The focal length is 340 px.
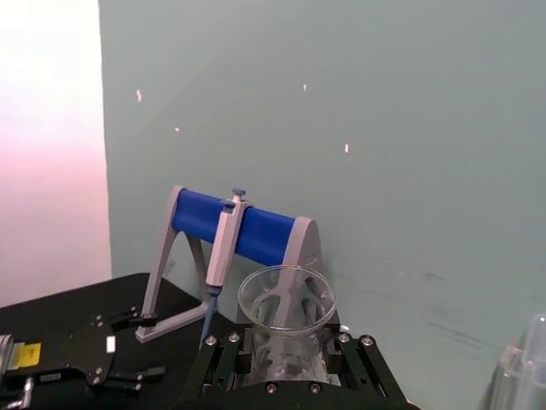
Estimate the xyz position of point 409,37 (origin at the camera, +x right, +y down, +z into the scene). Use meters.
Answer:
(0.158, -0.193, 0.382)

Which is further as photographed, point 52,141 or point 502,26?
point 52,141

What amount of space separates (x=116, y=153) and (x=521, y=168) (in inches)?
36.95

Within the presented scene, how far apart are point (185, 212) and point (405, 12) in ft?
1.379

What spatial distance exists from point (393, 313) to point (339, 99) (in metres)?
0.292

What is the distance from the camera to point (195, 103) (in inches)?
26.62

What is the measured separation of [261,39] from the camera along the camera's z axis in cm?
53.6

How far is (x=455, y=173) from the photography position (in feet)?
1.202

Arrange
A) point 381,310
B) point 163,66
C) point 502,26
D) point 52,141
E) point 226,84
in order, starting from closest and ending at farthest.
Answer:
point 502,26 → point 381,310 → point 226,84 → point 163,66 → point 52,141

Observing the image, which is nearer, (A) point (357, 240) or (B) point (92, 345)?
(B) point (92, 345)

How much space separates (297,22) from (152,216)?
582 mm

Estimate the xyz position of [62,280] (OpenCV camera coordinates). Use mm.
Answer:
(-629, 228, 1006)

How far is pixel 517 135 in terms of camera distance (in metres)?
0.324

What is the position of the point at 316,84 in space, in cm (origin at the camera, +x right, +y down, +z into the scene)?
(6.4, -17.2, 47.6)

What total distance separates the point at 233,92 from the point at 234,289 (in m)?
0.374

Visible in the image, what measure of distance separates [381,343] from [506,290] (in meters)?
0.174

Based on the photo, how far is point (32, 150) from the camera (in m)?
0.889

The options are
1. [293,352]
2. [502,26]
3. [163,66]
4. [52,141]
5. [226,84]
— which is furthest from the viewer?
[52,141]

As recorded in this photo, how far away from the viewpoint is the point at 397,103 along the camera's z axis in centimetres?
39.9

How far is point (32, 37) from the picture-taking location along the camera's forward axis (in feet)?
2.751

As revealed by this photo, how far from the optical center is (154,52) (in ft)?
2.480

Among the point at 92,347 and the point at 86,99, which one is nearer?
the point at 92,347

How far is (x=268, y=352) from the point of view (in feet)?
0.466
